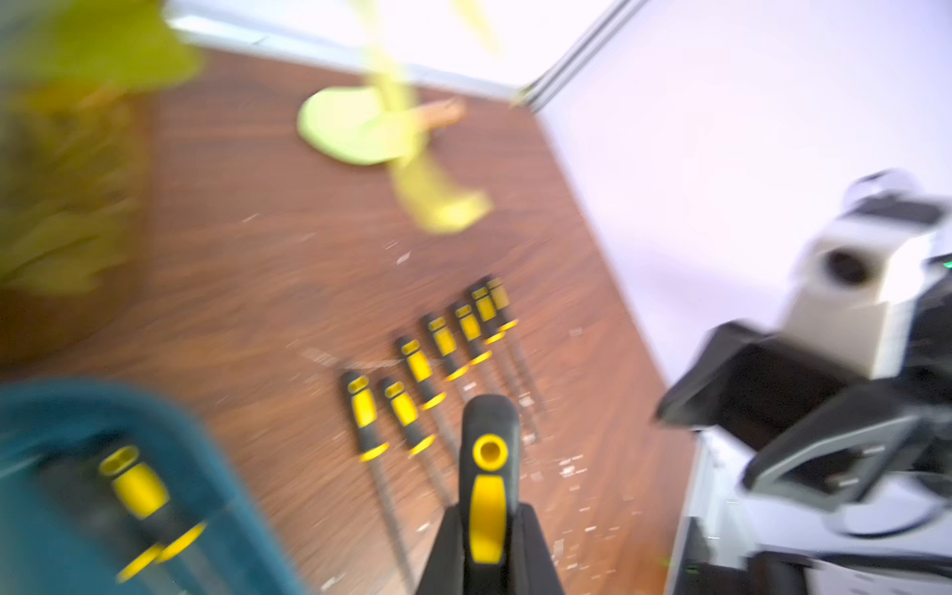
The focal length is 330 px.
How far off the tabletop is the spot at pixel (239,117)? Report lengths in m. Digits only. 0.000
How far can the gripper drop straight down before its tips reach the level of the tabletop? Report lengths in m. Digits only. 0.173
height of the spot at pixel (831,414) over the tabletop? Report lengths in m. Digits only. 0.239
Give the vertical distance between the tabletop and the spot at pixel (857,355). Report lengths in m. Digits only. 0.256
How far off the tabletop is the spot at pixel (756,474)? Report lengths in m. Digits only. 0.210
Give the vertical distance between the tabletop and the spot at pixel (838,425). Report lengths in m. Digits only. 0.240
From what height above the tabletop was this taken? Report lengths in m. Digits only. 0.256
